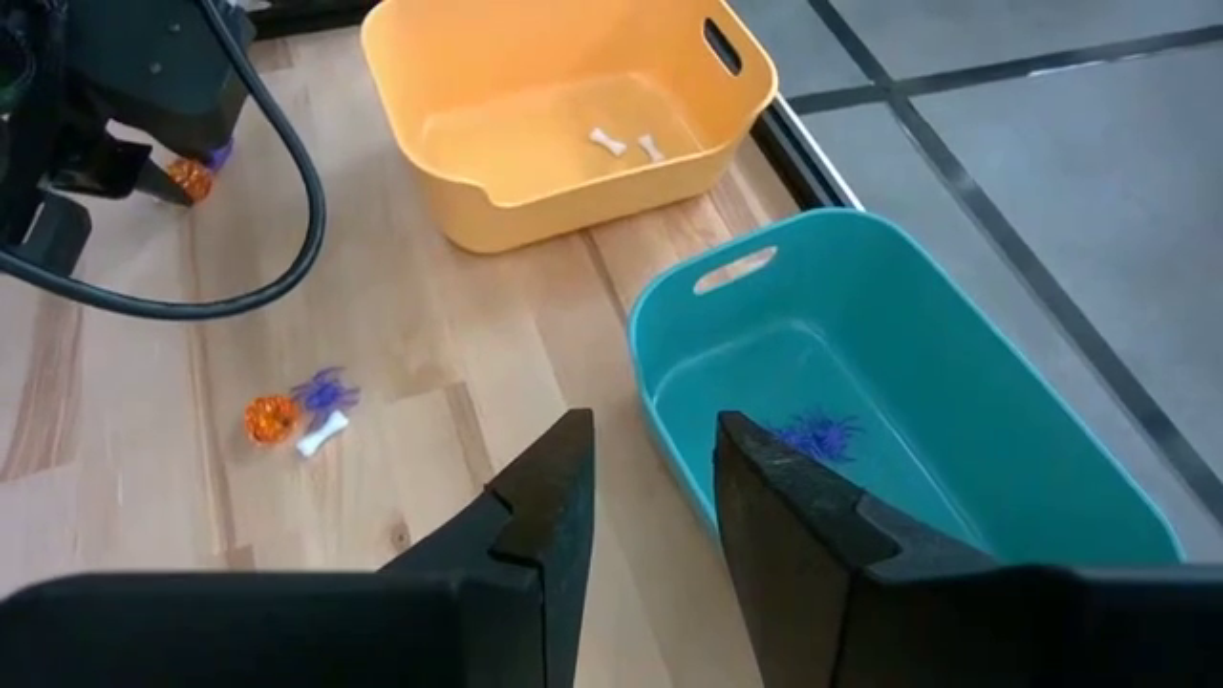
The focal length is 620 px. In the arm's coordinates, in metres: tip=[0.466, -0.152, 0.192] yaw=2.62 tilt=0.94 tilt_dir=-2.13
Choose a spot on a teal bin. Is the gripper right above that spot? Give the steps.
Teal bin: pixel (1063, 413)
Going straight down, the gripper lands at: (606, 621)
Offset right in the picture ≈ 0.178 m
Offset up in the picture ≈ 0.066 m
Picture right, in the arm's axes = (cos(yaw), sin(yaw)) = (cos(2.62), sin(2.62)) = (-0.867, 0.498)
Picture up, in the arm's axes = (-sin(yaw), cos(yaw)) = (-0.498, -0.867)
Move = offset right * picture right + offset up * picture up = 0.178 * (-0.867, 0.498) + 0.066 * (-0.498, -0.867) = (-0.187, 0.031) m
Goal = tip + move = (0.466, -0.152) + (-0.187, 0.031) = (0.279, -0.121) m
Length of the move = sqrt((-0.187)^2 + 0.031^2) = 0.190 m
Lined up (within 0.02 m)? 0.190 >= 0.02, so no
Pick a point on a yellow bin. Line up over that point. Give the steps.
Yellow bin: pixel (480, 199)
Going straight down, the gripper lands at: (606, 621)
Offset right in the picture ≈ -0.066 m
Offset up in the picture ≈ 0.172 m
Picture right, in the arm's axes = (cos(yaw), sin(yaw)) = (cos(2.62), sin(2.62)) = (-0.867, 0.498)
Picture up, in the arm's axes = (-sin(yaw), cos(yaw)) = (-0.498, -0.867)
Move = offset right * picture right + offset up * picture up = -0.066 * (-0.867, 0.498) + 0.172 * (-0.498, -0.867) = (-0.028, -0.182) m
Goal = tip + move = (0.466, -0.152) + (-0.028, -0.182) = (0.438, -0.334) m
Length of the move = sqrt((-0.028)^2 + (-0.182)^2) = 0.184 m
Lined up to begin with (within 0.02 m)? 0.184 >= 0.02, so no
